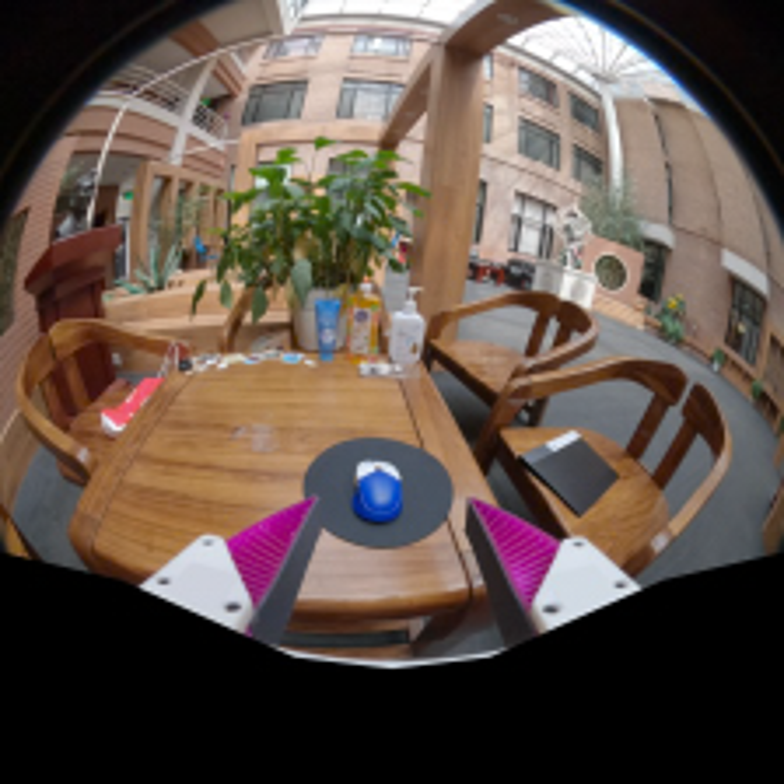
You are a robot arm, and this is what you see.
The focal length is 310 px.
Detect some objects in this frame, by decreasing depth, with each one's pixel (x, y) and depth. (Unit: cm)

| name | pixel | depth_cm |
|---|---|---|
| wooden armchair | [488, 369] | 124.7 |
| white pump bottle | [407, 327] | 76.5 |
| blue tube | [327, 313] | 73.2 |
| black laptop | [568, 463] | 72.4 |
| orange liquid bottle | [365, 309] | 72.3 |
| round black mouse pad | [428, 484] | 43.4 |
| blue computer mouse | [376, 498] | 36.4 |

